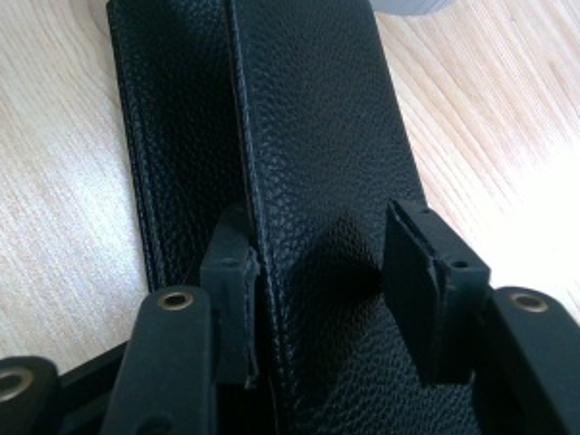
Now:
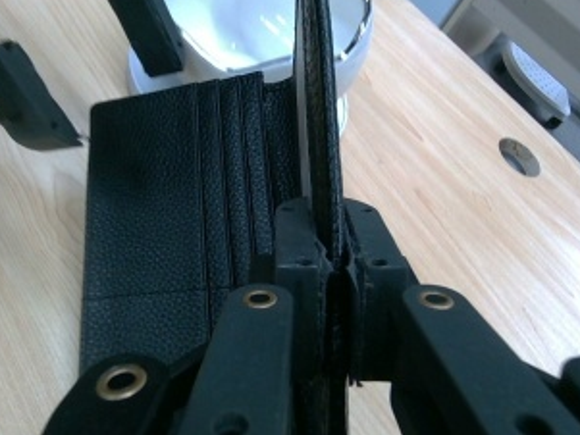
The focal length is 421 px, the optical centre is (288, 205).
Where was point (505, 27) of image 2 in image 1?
out of view
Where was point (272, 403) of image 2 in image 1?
on the gripper
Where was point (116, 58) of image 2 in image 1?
out of view
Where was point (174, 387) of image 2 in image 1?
on the gripper
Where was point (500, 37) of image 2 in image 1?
out of view
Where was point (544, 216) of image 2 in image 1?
out of view
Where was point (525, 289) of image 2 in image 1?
out of view
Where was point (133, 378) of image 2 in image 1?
on the gripper
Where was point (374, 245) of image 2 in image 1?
on the gripper
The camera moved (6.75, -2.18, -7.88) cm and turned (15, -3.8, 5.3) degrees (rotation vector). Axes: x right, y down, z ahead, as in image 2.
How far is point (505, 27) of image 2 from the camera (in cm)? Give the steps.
In image 1: out of view, so can't triangulate
Depth by eye ~ 128.3 cm
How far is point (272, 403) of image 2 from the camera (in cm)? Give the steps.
In image 1: it moves with the camera, so can't triangulate
Depth by eye ~ 5.0 cm
